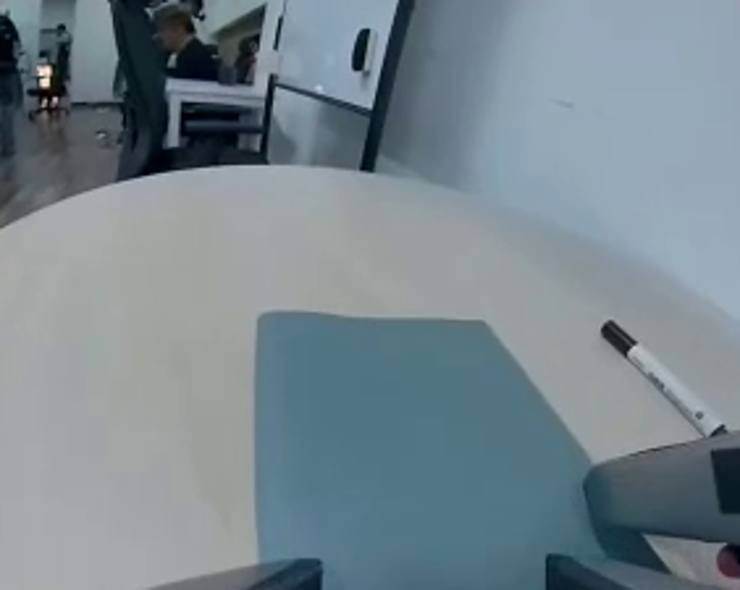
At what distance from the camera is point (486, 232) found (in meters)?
0.558

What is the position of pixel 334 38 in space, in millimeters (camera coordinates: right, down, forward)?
(-134, -830, 1227)

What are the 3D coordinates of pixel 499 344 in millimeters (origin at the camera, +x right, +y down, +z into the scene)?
(87, 32, 254)

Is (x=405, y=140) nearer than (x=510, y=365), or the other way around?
(x=510, y=365)

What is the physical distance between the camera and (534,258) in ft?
1.637

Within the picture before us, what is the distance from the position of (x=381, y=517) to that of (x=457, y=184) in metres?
1.215

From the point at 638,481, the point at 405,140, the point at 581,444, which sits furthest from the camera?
the point at 405,140

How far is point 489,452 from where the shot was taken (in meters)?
0.137

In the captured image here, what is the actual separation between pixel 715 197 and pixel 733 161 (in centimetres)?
7.6

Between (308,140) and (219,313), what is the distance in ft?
7.787

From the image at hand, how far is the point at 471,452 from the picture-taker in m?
0.137

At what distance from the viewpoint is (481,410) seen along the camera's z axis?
180 millimetres

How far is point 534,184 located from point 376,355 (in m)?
0.900

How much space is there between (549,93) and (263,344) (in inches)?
39.14

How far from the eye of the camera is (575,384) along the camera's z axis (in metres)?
0.252

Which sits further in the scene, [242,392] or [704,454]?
[242,392]

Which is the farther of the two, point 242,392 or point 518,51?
point 518,51

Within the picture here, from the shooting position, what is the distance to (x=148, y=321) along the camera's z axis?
0.244 m

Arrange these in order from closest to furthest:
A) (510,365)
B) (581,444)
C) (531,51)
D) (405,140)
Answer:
(581,444) → (510,365) → (531,51) → (405,140)

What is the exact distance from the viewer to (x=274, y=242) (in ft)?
1.250

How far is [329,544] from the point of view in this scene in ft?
0.400

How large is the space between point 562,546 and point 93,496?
0.181 meters

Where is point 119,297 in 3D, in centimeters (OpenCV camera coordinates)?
(-17.3, -0.3, 26.2)
